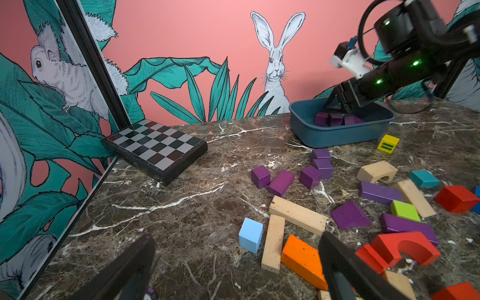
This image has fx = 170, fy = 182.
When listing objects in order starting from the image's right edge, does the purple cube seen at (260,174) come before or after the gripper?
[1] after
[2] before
[2] before
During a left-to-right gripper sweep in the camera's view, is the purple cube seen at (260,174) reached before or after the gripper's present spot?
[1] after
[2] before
[1] after
